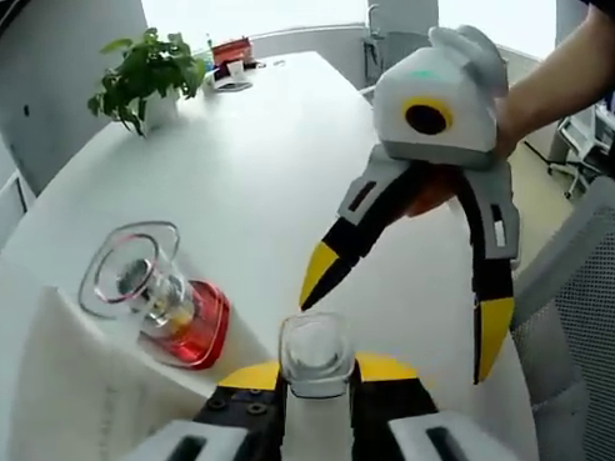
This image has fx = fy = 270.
Depth estimate for the spot at (370, 366), please. Report lengths in cm. Return JSON. Answer: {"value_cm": 9.2}
In terms of depth, which comes first from the camera: the spot at (498, 96) or the spot at (173, 116)? Return JSON. Answer: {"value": "spot at (498, 96)"}
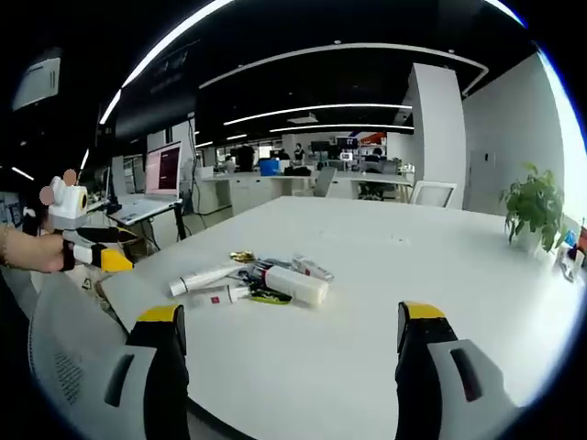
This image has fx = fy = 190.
Depth estimate for the spot at (194, 191), please. Report lengths in cm. Return JSON. Answer: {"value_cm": 361.1}
In terms of depth, which comes first from the camera: the spot at (303, 157) or the spot at (299, 369)? Return JSON. Answer: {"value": "spot at (299, 369)"}
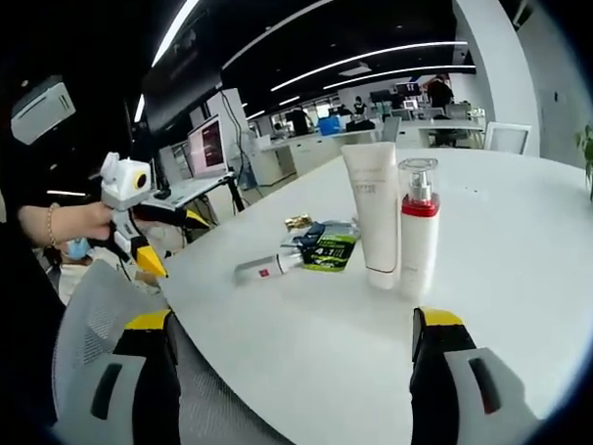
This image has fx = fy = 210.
Depth estimate for the spot at (338, 390), please. Report lengths in cm. Return JSON. Answer: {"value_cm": 15.1}
In terms of depth, which comes first from the camera: the spot at (289, 310) or the spot at (414, 88)? Return JSON. Answer: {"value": "spot at (289, 310)"}
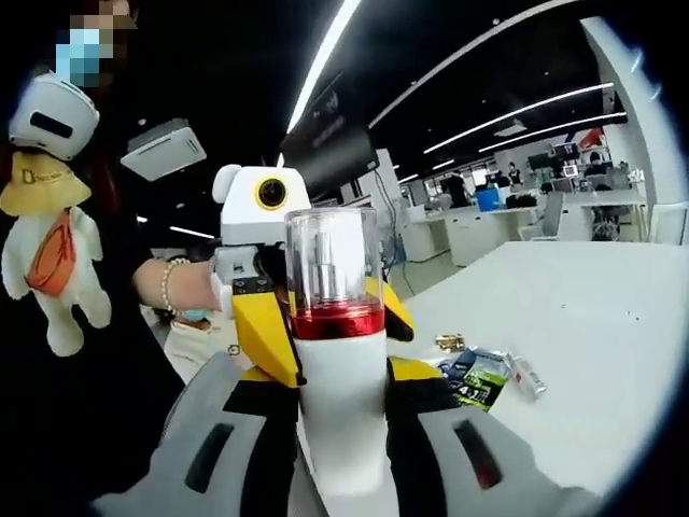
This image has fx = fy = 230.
Depth estimate for the spot at (516, 208), please. Report lengths in cm. Return JSON. Answer: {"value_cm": 193.1}
In terms of depth, which comes first from the camera: the spot at (345, 428) or the spot at (491, 404)? Return JSON. Answer: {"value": "spot at (345, 428)"}
